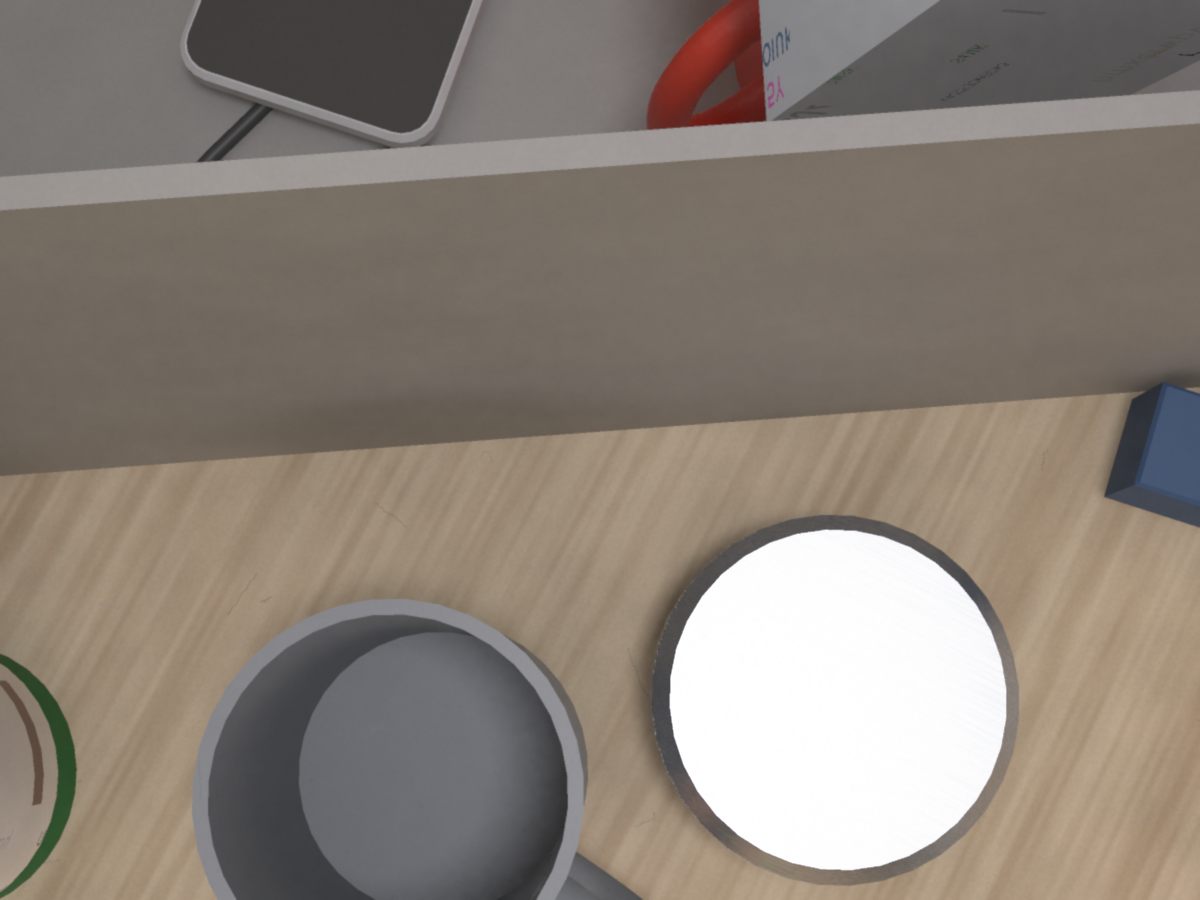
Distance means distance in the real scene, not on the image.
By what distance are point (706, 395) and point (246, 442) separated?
11.1cm

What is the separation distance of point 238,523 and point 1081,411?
216 mm

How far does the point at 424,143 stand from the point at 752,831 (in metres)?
0.190

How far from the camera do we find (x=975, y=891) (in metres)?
0.416

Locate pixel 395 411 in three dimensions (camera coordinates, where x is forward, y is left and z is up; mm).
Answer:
(380, 46, 9)

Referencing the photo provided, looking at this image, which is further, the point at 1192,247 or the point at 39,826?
the point at 39,826

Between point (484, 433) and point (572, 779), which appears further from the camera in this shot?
point (484, 433)

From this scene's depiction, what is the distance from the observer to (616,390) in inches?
14.73

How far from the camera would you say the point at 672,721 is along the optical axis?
387 mm

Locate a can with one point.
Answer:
(834,700)

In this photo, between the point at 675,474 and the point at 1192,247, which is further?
the point at 675,474

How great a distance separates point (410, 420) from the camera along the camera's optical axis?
0.393 m

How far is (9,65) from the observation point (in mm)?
442

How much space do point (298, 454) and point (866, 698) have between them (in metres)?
0.155

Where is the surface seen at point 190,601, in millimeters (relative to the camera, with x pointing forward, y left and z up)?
(426, 103, -38)

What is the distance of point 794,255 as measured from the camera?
0.266m

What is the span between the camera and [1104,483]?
430 millimetres

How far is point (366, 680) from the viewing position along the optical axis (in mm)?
419
